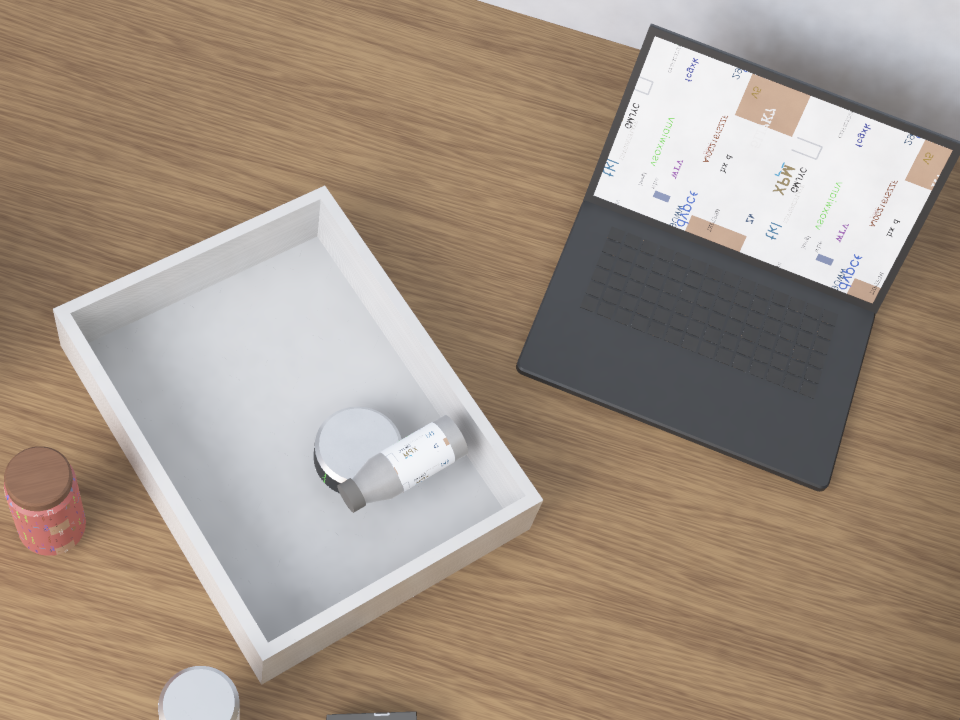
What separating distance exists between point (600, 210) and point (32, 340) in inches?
24.19

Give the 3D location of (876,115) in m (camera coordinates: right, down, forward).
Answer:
(0.404, -0.249, 1.552)

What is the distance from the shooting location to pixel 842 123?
156.4 cm

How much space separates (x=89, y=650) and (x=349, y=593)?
241 millimetres

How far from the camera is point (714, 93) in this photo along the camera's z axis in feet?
5.184

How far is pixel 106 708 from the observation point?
1359 millimetres

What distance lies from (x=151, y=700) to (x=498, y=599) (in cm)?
33.4

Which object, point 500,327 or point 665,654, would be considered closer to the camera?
point 665,654

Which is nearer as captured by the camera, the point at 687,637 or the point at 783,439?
the point at 687,637

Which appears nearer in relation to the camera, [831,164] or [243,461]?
[243,461]

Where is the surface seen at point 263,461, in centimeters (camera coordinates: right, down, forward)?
(-21.1, 9.9, 148.6)

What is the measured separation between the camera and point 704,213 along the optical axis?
1647 millimetres

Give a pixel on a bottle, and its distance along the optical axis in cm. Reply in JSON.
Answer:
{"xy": [405, 464], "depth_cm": 142.2}

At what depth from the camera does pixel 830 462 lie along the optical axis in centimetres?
156.4

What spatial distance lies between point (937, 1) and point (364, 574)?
2.795 ft

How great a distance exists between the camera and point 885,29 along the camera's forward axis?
1671mm

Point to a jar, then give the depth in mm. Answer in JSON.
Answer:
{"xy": [44, 500], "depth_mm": 1312}

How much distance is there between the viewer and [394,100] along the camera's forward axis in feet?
5.623

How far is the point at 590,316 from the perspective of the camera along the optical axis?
1605 millimetres
